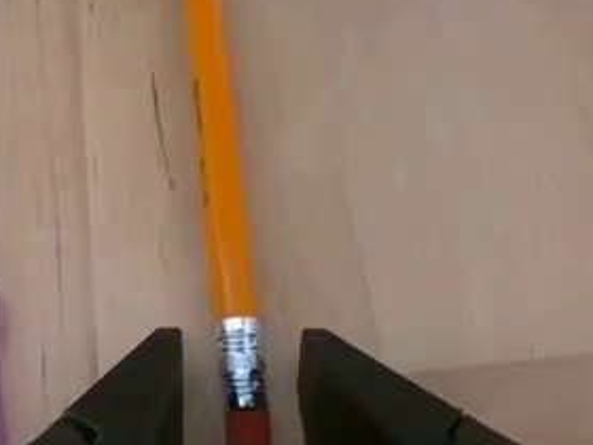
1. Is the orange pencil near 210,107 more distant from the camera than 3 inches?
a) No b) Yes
b
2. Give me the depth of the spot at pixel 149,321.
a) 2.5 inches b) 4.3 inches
b
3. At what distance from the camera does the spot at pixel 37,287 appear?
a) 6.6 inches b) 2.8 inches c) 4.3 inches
c
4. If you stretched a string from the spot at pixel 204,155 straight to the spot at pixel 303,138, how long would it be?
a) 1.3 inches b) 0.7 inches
b
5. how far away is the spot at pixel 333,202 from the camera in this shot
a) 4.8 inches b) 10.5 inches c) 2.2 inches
a
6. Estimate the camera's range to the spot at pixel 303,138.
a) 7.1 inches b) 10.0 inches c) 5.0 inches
c
